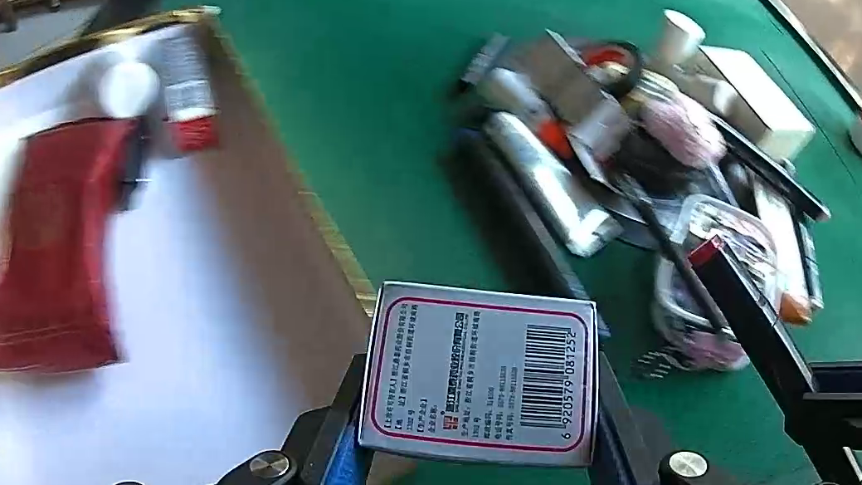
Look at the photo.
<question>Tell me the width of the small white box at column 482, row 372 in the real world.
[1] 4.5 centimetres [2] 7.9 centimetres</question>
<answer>1</answer>
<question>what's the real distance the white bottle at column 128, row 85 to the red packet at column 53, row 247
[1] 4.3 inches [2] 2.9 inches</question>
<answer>1</answer>
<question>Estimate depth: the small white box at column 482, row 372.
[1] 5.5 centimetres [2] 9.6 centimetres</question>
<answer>2</answer>
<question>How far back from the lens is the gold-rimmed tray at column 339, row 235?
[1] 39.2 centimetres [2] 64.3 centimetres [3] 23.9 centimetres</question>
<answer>3</answer>
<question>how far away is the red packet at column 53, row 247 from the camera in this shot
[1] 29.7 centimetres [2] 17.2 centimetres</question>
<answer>2</answer>
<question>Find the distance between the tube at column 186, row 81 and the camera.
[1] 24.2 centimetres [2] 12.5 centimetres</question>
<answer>1</answer>
